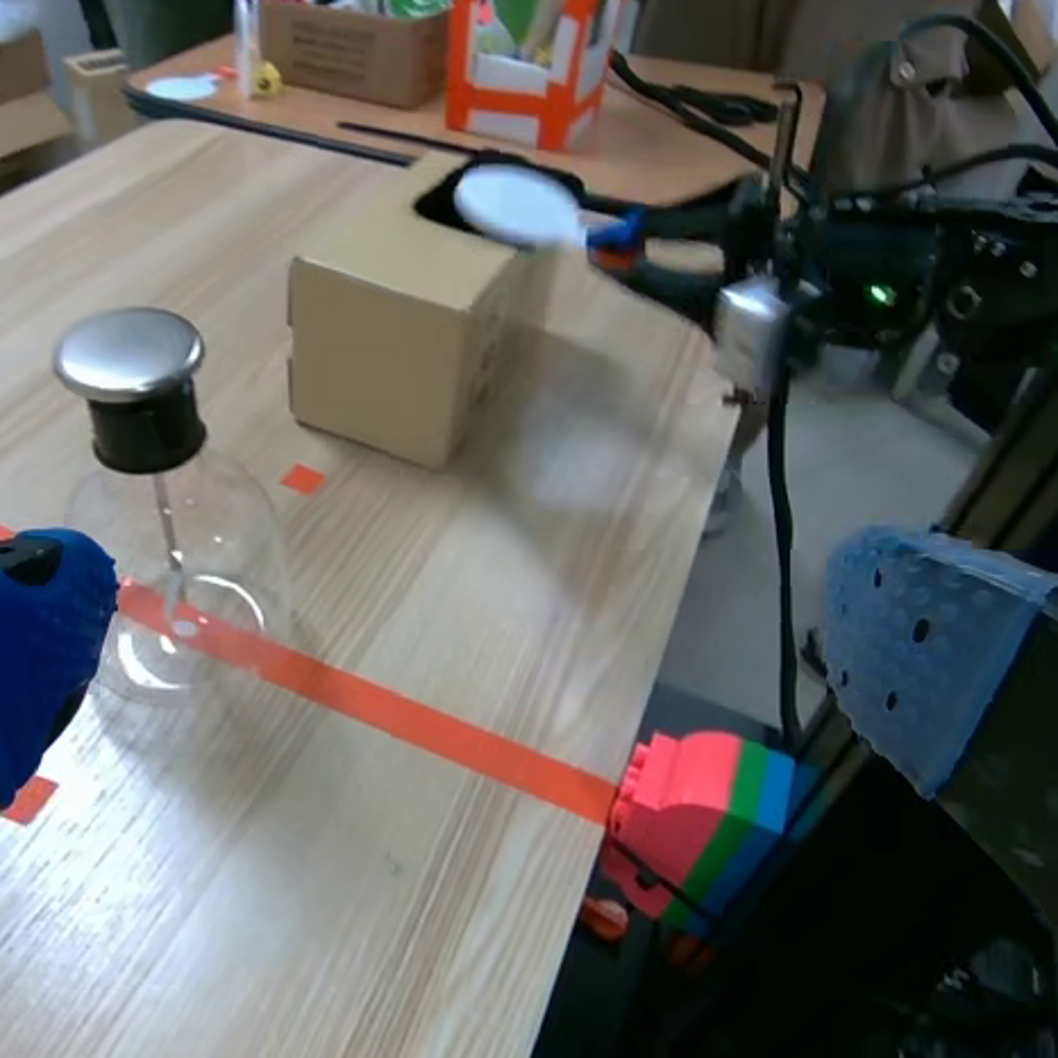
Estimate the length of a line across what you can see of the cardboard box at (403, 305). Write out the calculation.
Actual size ≈ 12.8 cm
Edges: (316, 244), (500, 373)
Size in the image = √((500 - 316)² + (373 - 244)²) = 225 px
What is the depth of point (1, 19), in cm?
208.3
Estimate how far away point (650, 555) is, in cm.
46.0
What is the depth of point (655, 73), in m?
1.03
